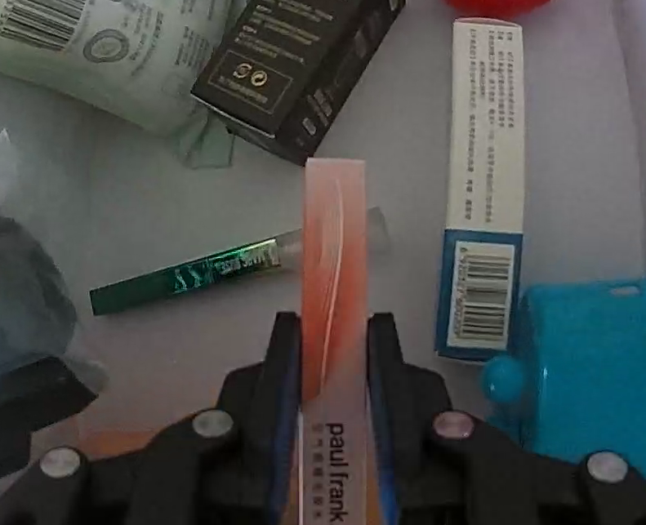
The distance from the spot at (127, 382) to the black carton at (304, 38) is 0.147 metres.
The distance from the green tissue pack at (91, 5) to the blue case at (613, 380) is 0.185 metres.
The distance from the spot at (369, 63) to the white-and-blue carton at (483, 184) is 0.071 metres.
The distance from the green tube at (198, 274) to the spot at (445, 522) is 0.130 metres.
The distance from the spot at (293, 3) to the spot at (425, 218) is 0.086 metres.
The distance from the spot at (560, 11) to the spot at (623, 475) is 0.169 metres.
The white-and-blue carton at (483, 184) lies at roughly 0.139 metres from the camera.
